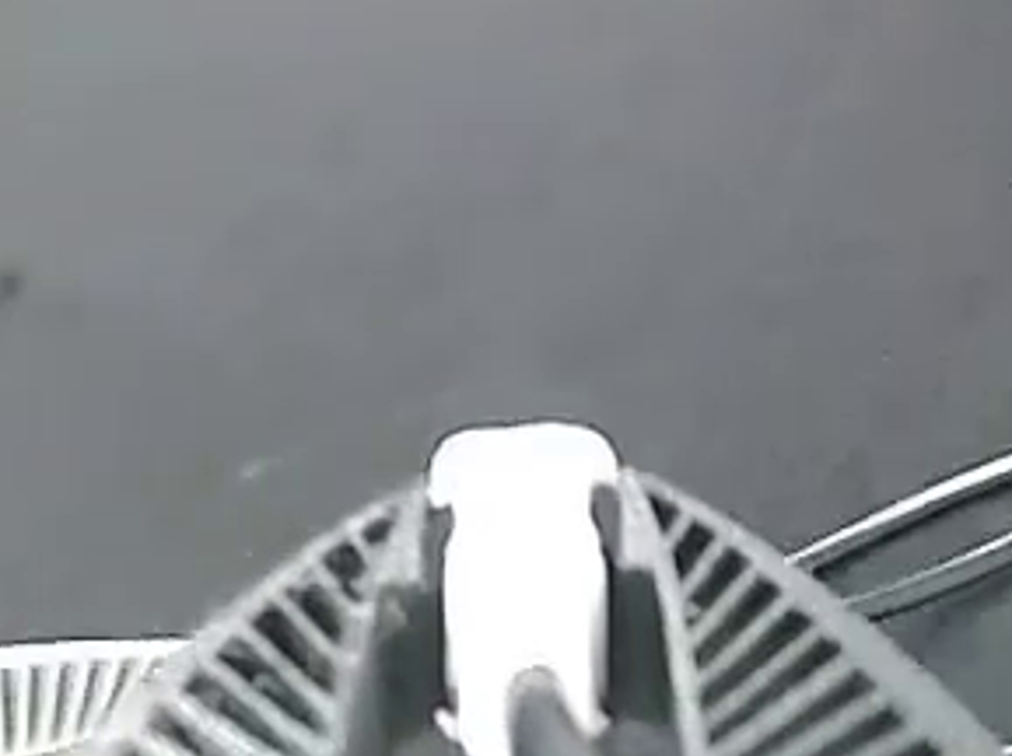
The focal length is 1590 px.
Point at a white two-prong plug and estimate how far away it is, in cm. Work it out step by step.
Pixel: (516, 589)
Edges: (442, 605), (607, 605)
Apparent span = 607 − 442 = 165 px
Real span ≈ 1.2 cm
Distance = focal length × real span ÷ apparent span = 1590 × 1.2 ÷ 165 = 11.6 cm
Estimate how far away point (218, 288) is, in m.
0.480
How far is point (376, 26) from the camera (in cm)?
53.9
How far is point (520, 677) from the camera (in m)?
0.114
